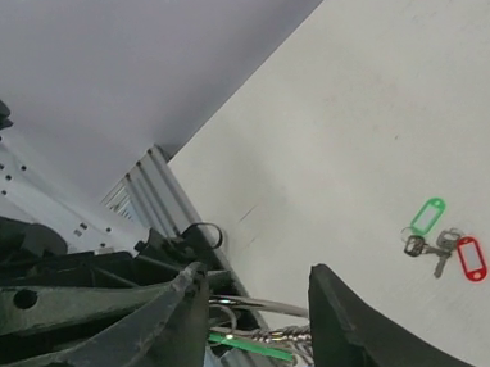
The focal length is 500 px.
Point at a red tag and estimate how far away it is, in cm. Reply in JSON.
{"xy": [471, 254], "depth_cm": 51.0}
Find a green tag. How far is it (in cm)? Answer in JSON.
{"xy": [434, 208], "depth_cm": 55.4}
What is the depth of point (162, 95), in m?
0.832
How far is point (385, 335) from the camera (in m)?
0.090
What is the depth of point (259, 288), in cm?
64.3
